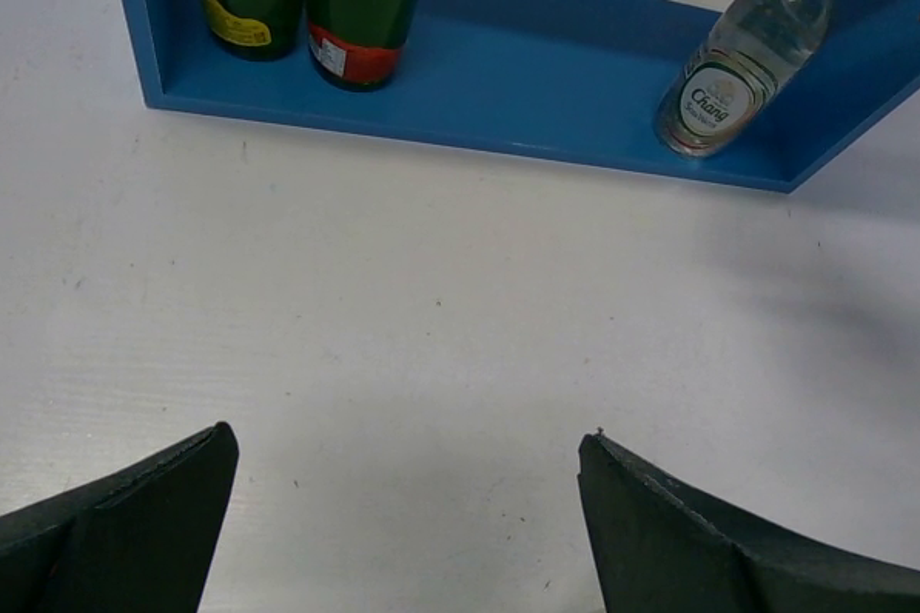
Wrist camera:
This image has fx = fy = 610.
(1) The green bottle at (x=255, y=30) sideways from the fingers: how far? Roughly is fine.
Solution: 11 centimeters to the left
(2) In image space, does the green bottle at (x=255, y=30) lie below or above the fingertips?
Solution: above
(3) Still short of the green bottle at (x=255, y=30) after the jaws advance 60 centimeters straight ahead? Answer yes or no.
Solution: no
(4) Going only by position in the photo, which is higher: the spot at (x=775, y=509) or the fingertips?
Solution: the fingertips
